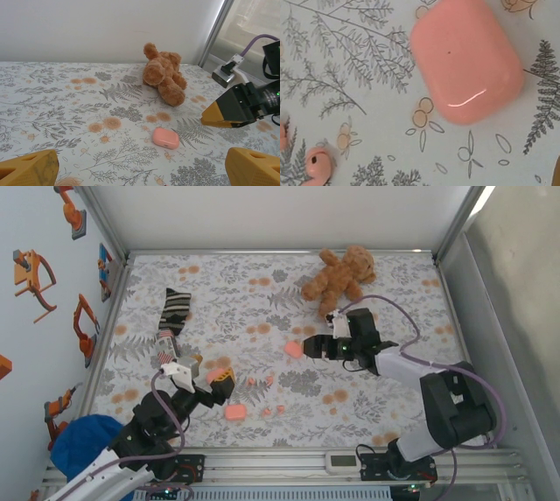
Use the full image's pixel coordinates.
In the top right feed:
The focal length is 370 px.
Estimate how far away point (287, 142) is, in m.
0.265
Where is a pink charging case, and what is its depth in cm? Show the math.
Location: (466, 57)
Opposite edges: (434, 6), (495, 112)
Size in pixels = √((495 − 434)² + (112 − 6)²) = 122 px
Physical size ≈ 5.7 cm
Distance from the camera = focal length × physical size / size in pixels = 370 × 5.7 / 122 = 17.3 cm
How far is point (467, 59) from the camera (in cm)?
15.9
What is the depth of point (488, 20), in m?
0.163
